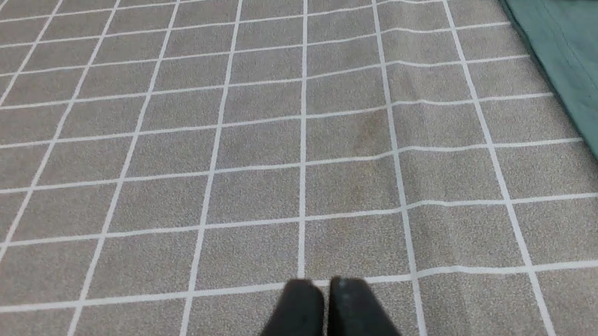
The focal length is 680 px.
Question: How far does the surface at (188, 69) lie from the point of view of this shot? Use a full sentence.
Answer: Along the camera's viewing axis, the surface at (188, 69) is 39.6 cm out.

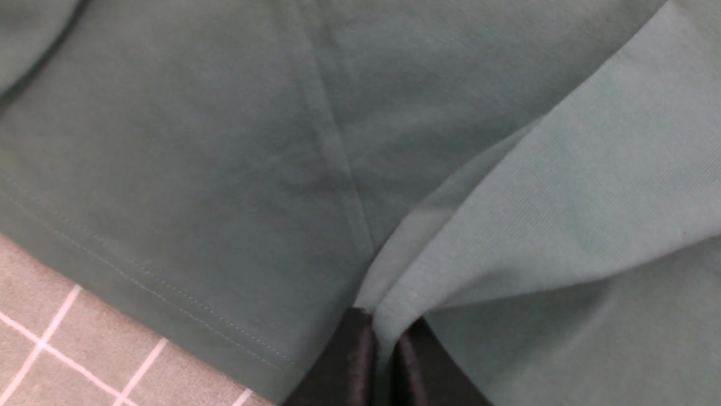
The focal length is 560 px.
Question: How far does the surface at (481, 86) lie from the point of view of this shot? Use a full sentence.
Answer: Along the camera's viewing axis, the surface at (481, 86) is 17.7 cm out.

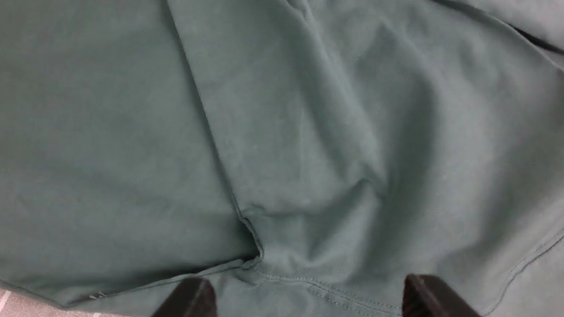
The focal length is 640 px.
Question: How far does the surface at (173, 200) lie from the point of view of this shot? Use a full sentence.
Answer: Along the camera's viewing axis, the surface at (173, 200) is 35.9 cm out.

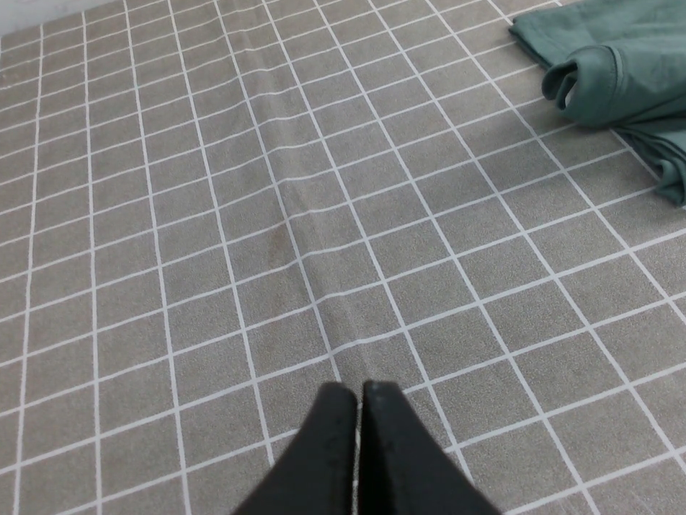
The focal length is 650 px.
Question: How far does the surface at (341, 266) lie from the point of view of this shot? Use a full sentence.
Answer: Along the camera's viewing axis, the surface at (341, 266) is 40.9 cm out.

